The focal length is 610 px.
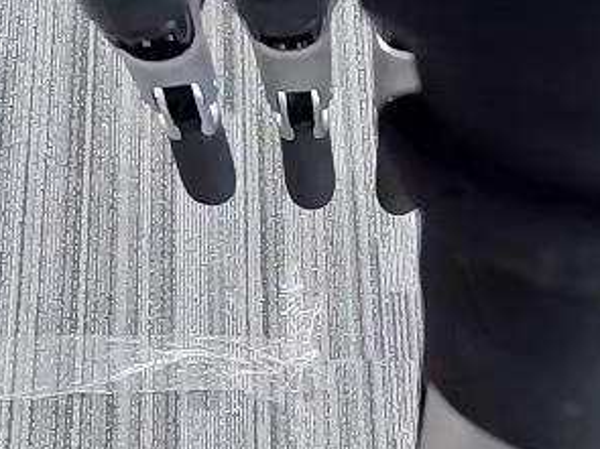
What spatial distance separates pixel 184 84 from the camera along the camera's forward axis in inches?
6.23

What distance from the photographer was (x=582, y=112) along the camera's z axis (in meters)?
0.045

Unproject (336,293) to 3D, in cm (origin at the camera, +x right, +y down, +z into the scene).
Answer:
(4.0, 7.3, 64.8)

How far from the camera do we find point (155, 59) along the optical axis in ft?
0.478

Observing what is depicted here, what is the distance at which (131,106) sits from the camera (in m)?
0.675

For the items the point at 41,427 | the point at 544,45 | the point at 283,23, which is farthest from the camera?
the point at 41,427

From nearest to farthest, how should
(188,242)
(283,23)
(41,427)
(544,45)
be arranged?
(544,45)
(283,23)
(41,427)
(188,242)

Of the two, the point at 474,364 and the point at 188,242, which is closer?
the point at 474,364

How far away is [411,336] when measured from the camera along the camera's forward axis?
0.649 metres

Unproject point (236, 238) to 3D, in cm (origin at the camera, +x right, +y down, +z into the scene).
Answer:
(-6.2, 1.6, 64.7)

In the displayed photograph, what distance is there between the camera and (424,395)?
0.212ft

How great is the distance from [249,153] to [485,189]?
0.643 metres

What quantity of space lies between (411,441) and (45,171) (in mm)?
442

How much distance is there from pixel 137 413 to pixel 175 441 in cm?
4.3

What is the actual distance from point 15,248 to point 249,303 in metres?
0.212

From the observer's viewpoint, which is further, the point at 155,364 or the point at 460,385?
the point at 155,364

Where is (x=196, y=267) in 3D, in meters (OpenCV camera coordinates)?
(-0.100, 0.044, 0.627)

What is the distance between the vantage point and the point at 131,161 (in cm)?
65.3

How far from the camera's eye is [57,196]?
0.626 meters

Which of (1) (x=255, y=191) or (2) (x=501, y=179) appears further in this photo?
(1) (x=255, y=191)

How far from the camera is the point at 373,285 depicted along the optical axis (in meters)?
0.660

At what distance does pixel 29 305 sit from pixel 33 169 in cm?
13.1

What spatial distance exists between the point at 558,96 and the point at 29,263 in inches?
24.15
